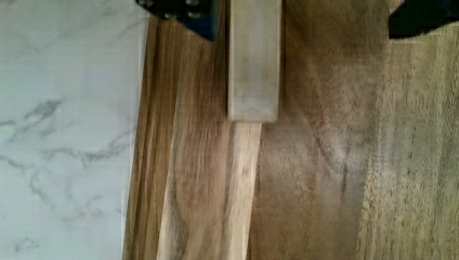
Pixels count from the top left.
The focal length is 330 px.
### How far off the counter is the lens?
24.9 cm.

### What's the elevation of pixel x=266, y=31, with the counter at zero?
5.2 cm.

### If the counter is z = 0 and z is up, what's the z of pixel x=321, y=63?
1.5 cm.

